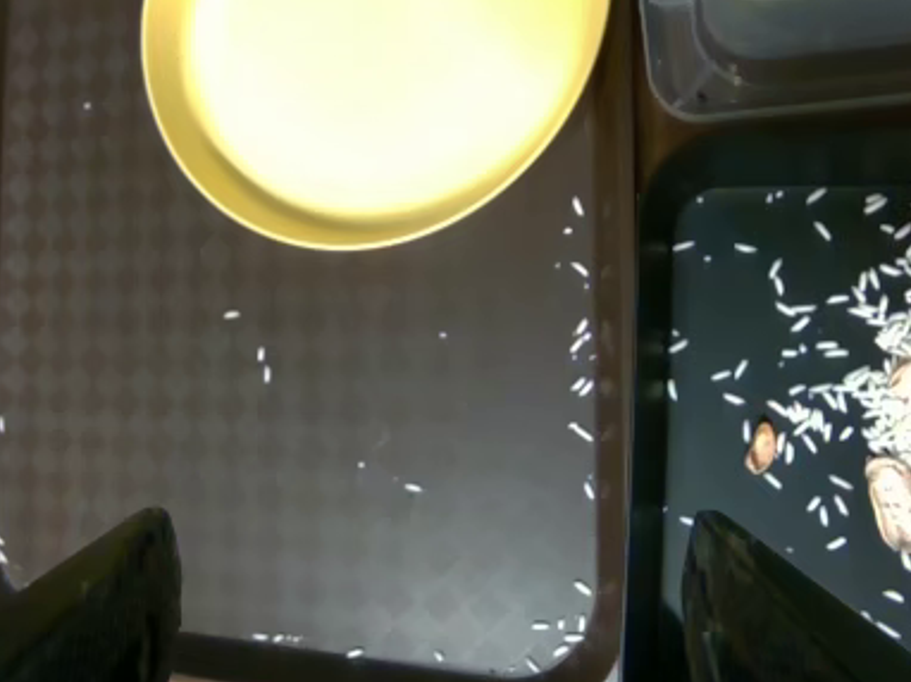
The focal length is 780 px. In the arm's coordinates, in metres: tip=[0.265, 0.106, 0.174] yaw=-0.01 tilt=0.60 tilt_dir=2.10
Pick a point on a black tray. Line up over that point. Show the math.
Black tray: at (702, 299)
Spot straight below the gripper: (596, 435)
Offset right in the picture ≈ 0.035 m
Offset up in the picture ≈ 0.046 m
Picture right, in the arm's axes = (cos(yaw), sin(yaw)) = (cos(-0.01), sin(-0.01)) = (1.000, -0.010)
Picture up, in the arm's axes = (-sin(yaw), cos(yaw)) = (0.010, 1.000)
Move = offset right * picture right + offset up * picture up = 0.035 * (1.000, -0.010) + 0.046 * (0.010, 1.000) = (0.035, 0.046) m
Goal = tip + move = (0.265, 0.106) + (0.035, 0.046) = (0.300, 0.152) m
Length of the move = sqrt(0.035^2 + 0.046^2) = 0.058 m
Lined up before the move (within 0.02 m)? 0.058 >= 0.02, so no
